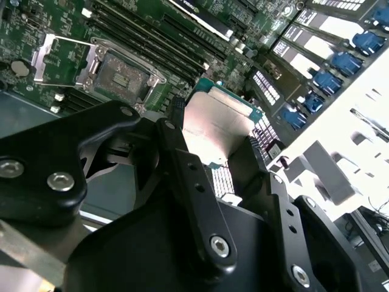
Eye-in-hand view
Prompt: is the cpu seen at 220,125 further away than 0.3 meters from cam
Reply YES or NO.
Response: NO

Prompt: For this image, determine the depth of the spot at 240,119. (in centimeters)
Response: Maybe 14.3 centimeters.

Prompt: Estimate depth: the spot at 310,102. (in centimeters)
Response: 22.2 centimeters from the camera.

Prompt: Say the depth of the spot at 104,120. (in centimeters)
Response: Its depth is about 9.4 centimeters.

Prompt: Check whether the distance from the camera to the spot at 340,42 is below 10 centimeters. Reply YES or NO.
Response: NO

